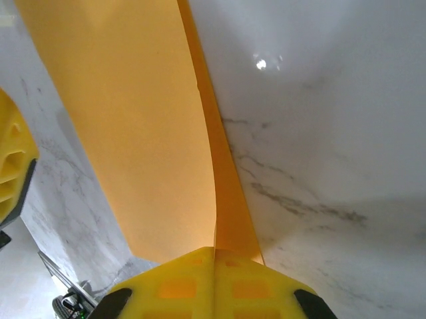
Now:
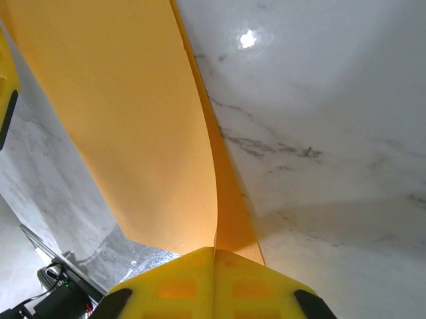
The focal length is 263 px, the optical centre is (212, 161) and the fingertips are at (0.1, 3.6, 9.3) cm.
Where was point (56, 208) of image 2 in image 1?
[80, 240]
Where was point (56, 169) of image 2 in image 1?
[84, 205]
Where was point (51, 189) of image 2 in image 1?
[76, 222]
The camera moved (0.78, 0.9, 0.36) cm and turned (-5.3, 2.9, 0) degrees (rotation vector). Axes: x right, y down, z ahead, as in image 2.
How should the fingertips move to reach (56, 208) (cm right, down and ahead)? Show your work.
Same point in image 1: (80, 240)
Lens distortion: small
Without the rotation = (80, 240) rotated by (5.3, -2.9, 0) degrees = (66, 216)
Disparity in x = 66 - 56 = 10 px
Pixels from centre = 66 - 212 = -146 px
Depth = (focal length * move right - pixels from centre * move ahead) / disparity = (263 * 0.78 - (-146) * 0.36) / 10 = (205.14 - (-52.56)) / 10 = 257.7 / 10 = 25.8 cm
Right of the camera: about -15.5 cm
Down from the camera: about 4.6 cm
From the fingertips = (right, down, depth) - fingertips = (-15.5, 4.6, 25.8) - (0.1, 3.6, 9.3) = (-15.6, 1.0, 16.5) cm
Between the fingers? no
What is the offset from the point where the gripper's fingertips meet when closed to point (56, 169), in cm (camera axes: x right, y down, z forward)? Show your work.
Same point in image 1: (84, 205)
Lens distortion: small
Without the rotation = (84, 205) rotated by (5.3, -2.9, 0) degrees = (69, 181)
Disparity in x = 69 - 56 = 13 px
Pixels from centre = 69 - 212 = -143 px
Depth = (focal length * move right - pixels from centre * move ahead) / disparity = (263 * 0.78 - (-143) * 0.36) / 13 = (205.14 - (-51.48)) / 13 = 256.62 / 13 = 19.7 cm
Right of the camera: about -11.9 cm
Down from the camera: about 0.6 cm
From the fingertips = (right, down, depth) - fingertips = (-11.9, 0.6, 19.7) - (0.1, 3.6, 9.3) = (-12.0, -3.0, 10.4) cm
Between the fingers? no
